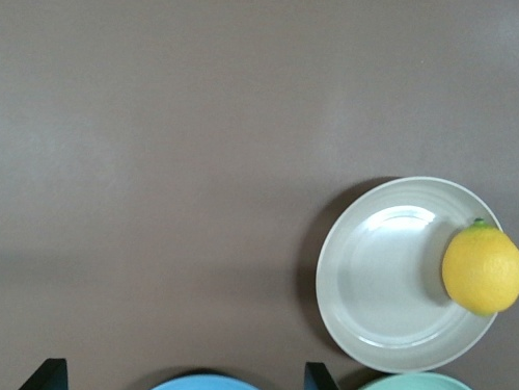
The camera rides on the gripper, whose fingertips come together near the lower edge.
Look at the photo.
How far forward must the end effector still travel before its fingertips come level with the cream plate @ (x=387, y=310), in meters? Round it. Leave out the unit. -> 0.25
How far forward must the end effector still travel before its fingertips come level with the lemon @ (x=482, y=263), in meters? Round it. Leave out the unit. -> 0.20
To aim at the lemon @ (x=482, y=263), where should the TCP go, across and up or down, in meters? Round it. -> right by 0.25, then up by 0.01
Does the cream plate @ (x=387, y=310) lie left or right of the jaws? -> right
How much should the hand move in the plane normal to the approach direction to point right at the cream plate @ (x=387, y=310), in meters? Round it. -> right by 0.19, then down by 0.04
